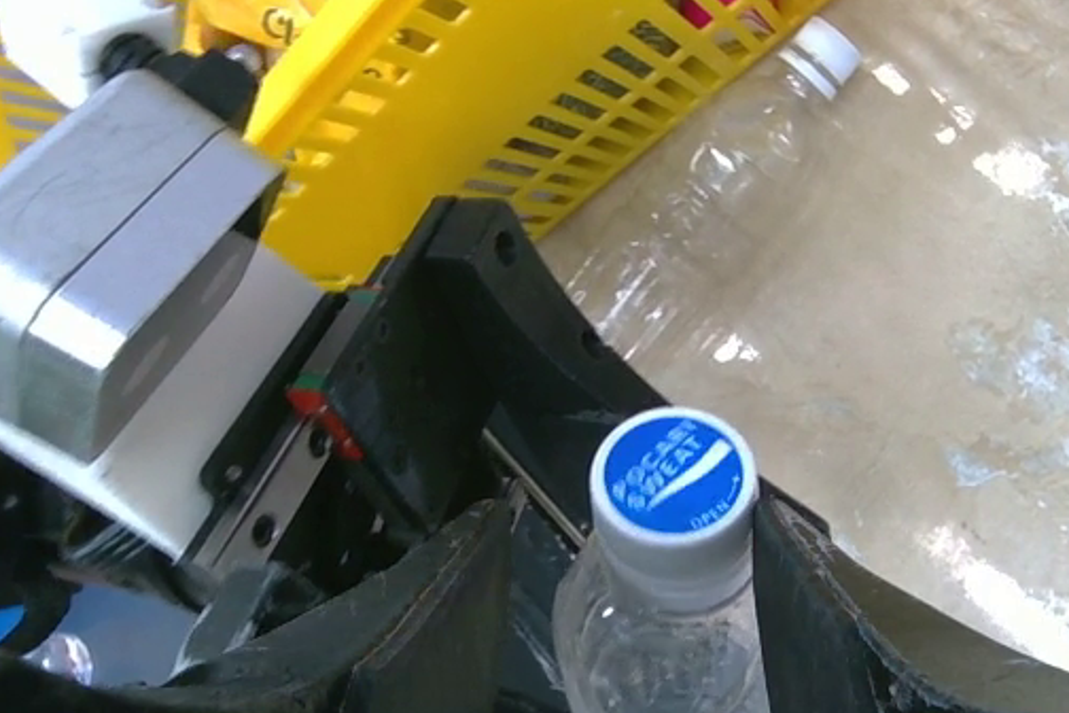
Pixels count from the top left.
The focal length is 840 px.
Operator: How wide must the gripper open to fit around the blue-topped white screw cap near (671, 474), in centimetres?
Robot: 2.7 cm
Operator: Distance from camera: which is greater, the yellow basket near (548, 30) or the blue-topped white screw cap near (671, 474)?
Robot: the yellow basket
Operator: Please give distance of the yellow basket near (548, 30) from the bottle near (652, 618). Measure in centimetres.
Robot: 23.1 cm
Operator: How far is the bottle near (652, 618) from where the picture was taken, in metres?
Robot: 0.164 m
